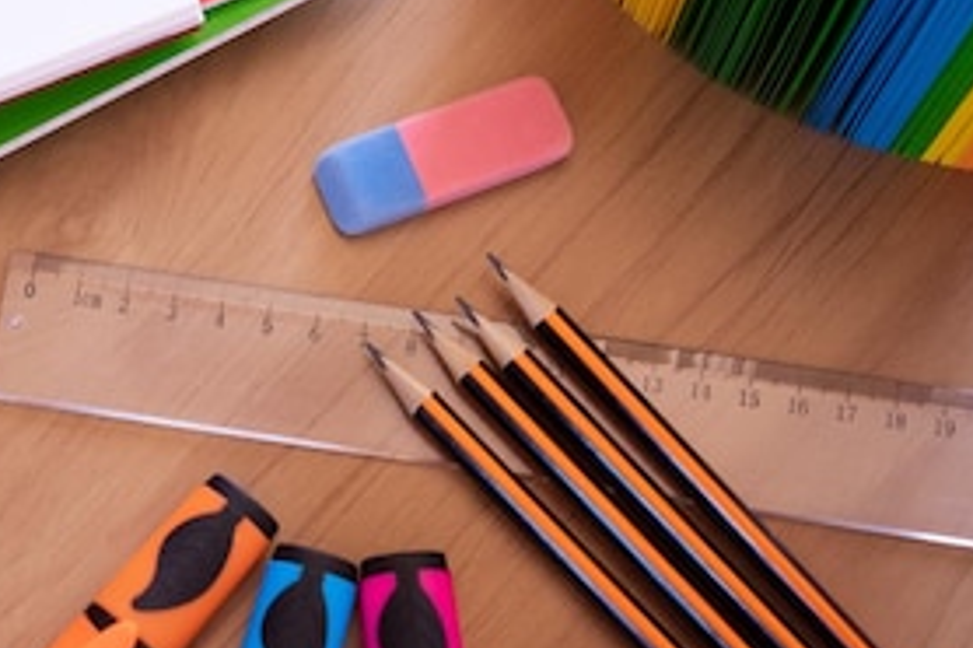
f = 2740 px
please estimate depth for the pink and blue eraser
51.8 centimeters

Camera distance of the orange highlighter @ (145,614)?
49.1 centimeters

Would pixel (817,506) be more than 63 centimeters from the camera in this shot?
No

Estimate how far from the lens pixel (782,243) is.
51.7 centimeters

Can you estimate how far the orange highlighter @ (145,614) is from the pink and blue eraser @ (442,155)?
10.3 centimeters

